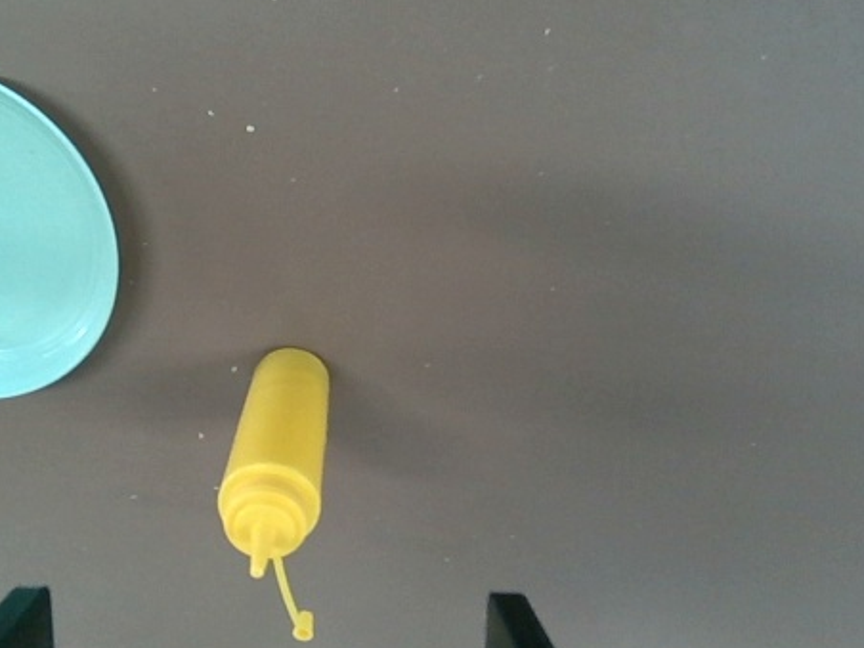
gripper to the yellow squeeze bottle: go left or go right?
left
